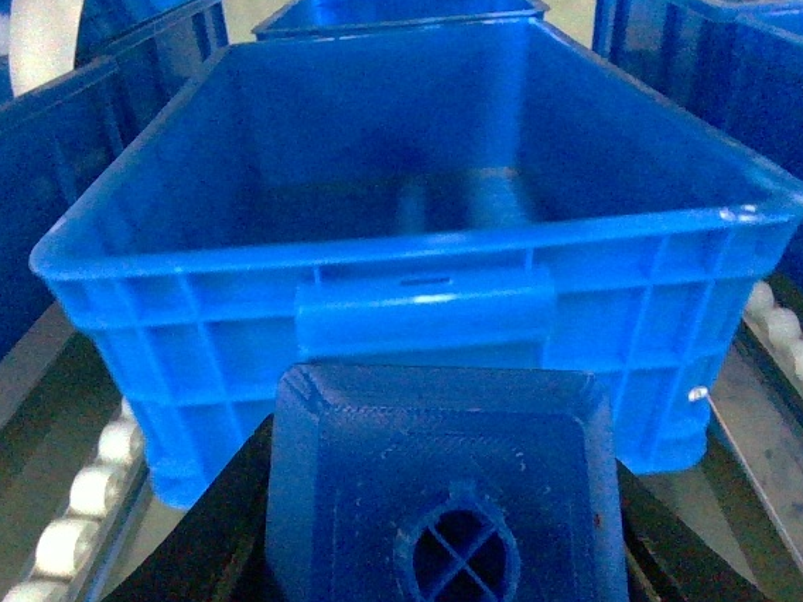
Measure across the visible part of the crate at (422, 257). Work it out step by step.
Physical size ~ 29.8 cm
Opposite edges: (48, 284), (793, 231)
Size in the image = sqrt((793 - 48)**2 + (284 - 231)**2) = 747 px
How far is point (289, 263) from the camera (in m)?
0.21
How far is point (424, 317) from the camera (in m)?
0.22
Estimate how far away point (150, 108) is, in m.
0.70
